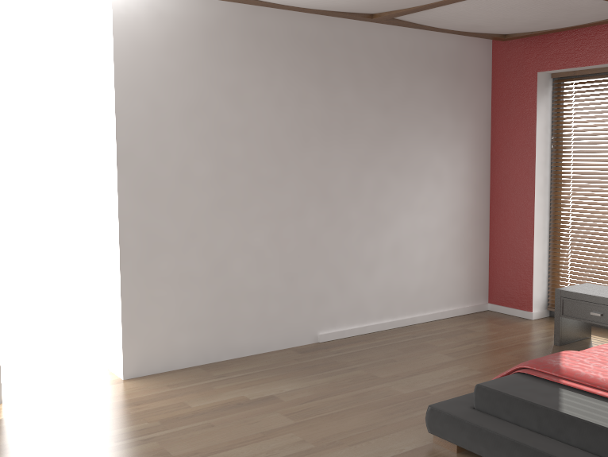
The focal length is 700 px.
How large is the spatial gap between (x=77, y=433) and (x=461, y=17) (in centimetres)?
348

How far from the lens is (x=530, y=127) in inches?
231

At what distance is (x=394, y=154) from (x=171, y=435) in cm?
296

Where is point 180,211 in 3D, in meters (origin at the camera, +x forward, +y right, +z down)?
(4.65, -0.80, -0.11)

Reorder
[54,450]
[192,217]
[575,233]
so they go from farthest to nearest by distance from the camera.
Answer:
[575,233], [192,217], [54,450]

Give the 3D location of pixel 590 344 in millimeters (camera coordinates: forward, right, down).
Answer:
(5157, 2135, 866)

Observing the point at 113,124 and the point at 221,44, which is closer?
the point at 113,124

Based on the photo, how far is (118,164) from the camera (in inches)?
173

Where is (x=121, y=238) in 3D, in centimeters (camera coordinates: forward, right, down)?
(445, -113, 6)

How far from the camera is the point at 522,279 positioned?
605 centimetres

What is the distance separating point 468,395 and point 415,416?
371mm

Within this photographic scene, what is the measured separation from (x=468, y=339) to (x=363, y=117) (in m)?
1.89

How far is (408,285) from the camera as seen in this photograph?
5822 millimetres

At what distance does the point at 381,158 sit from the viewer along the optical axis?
5.56m

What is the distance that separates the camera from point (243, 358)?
4971 mm

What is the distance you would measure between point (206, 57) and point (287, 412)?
233 cm

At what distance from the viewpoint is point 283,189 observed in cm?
508

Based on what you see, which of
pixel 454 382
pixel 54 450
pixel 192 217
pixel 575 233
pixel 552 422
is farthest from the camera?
pixel 575 233

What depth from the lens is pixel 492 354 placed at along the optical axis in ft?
16.2

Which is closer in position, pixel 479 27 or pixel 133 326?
pixel 133 326

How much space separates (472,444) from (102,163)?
9.43 ft

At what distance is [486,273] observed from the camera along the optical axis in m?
6.35

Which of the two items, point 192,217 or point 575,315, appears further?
point 575,315
